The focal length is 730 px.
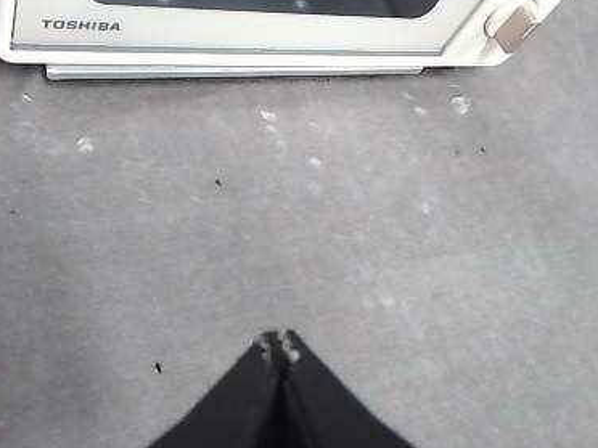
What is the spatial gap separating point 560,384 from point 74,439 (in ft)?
0.96

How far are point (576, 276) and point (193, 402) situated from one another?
0.962 ft

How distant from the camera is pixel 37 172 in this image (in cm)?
39.3

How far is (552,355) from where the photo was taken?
1.544 feet

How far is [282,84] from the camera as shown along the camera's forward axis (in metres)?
0.50

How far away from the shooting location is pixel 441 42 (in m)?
0.52

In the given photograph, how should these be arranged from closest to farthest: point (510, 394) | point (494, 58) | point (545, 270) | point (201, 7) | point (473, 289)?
point (201, 7) < point (510, 394) < point (473, 289) < point (545, 270) < point (494, 58)

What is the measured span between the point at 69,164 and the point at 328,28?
0.18m

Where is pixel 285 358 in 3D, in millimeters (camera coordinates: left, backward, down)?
(2, -117, 22)

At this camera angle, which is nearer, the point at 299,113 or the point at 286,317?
the point at 286,317

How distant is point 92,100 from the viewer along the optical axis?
431 millimetres

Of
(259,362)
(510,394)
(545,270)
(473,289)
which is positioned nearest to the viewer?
(259,362)

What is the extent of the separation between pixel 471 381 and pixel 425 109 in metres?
0.21

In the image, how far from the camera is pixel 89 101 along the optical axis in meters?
0.43

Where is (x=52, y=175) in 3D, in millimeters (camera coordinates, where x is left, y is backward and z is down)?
(135, -395, -26)

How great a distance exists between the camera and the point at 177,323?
14.98 inches

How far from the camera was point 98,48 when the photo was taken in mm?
407

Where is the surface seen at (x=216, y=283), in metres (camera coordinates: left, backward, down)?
(0.046, -0.401, 0.033)

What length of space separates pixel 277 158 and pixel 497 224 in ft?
0.54

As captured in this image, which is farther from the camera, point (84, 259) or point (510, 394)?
point (510, 394)

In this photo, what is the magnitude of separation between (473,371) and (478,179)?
15.1 centimetres

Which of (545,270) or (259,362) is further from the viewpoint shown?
(545,270)

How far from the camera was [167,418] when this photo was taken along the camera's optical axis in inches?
13.92
